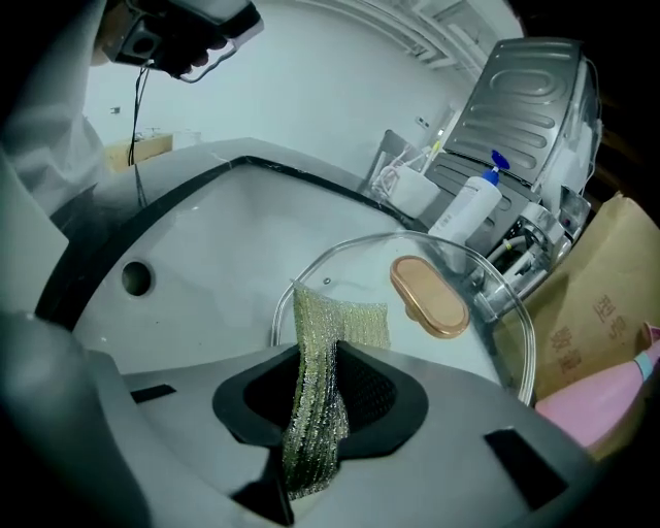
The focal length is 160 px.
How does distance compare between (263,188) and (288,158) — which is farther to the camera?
(288,158)

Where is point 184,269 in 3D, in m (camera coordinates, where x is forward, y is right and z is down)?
(0.146, -0.172, 0.008)

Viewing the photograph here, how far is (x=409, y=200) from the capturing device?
297mm

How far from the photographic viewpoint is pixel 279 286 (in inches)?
8.14

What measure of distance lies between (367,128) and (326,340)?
220.8cm

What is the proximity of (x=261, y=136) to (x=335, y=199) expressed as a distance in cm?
189.3

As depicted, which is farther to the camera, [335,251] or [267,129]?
[267,129]

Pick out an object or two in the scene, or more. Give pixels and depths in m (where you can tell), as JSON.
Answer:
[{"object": "round glass pot lid", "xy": [413, 309]}, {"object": "green-gold scrubbing cloth", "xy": [319, 361], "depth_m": 0.095}]

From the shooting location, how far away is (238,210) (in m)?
0.200

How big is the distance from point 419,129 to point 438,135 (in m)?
0.359

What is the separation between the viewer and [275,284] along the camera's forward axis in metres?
0.205

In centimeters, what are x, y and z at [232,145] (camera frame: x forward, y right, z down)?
(22.1, -17.8, -21.8)

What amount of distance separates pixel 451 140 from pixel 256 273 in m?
0.937

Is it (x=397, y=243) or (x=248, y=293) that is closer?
(x=248, y=293)

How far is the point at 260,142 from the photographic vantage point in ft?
1.107

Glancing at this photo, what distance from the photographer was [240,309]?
166 millimetres

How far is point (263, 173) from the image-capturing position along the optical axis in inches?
8.51

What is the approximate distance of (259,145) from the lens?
11.64 inches
